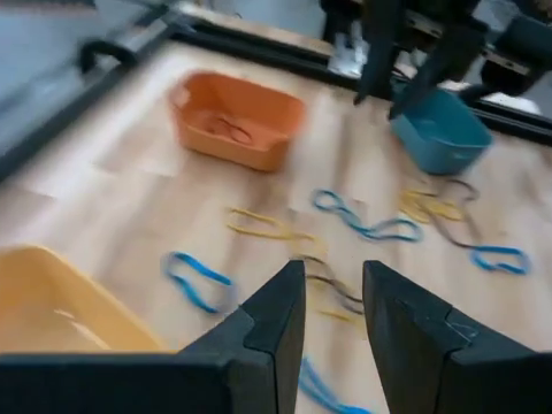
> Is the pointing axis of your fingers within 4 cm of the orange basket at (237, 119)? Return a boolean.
false
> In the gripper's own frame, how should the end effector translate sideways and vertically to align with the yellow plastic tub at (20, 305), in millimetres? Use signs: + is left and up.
219, -104
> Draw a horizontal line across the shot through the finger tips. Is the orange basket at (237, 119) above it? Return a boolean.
true
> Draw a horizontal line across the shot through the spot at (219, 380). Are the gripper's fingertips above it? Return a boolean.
true
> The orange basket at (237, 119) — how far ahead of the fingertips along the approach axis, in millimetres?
420
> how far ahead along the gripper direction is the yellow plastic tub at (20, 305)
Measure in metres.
0.136
